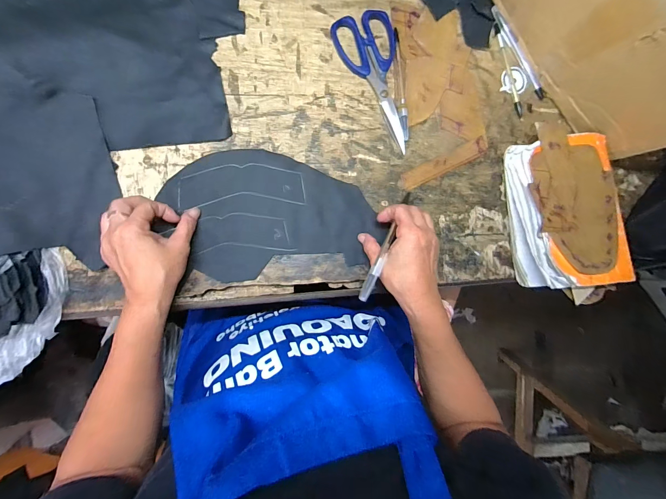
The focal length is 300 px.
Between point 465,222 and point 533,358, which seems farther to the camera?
point 533,358

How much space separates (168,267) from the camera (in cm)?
30.7

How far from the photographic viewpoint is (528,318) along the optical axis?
125.3 cm

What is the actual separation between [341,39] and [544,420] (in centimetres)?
157.3

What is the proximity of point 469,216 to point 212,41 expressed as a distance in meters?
0.40

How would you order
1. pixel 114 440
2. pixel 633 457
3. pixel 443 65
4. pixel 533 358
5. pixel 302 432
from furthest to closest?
pixel 533 358
pixel 633 457
pixel 443 65
pixel 114 440
pixel 302 432

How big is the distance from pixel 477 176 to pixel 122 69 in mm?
465

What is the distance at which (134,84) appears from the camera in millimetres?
354

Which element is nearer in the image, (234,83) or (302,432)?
(302,432)

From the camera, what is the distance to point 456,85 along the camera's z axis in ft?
1.39

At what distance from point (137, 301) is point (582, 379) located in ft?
5.36

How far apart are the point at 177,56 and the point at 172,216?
0.20m

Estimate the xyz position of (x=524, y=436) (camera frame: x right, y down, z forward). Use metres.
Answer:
(0.627, 0.611, 0.990)

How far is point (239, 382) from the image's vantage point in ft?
1.01

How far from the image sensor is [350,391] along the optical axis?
0.853ft

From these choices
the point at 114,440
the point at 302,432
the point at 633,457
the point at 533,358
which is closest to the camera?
the point at 302,432

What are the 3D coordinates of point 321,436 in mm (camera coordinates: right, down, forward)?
(-9, 144, 233)

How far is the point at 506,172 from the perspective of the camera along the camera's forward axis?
425mm

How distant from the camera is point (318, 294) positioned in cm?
39.5

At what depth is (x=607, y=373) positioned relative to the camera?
1.32 m

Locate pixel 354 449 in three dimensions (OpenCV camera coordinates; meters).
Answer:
(0.016, 0.152, 0.230)

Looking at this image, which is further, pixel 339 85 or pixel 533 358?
pixel 533 358

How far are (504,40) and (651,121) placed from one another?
0.21 m
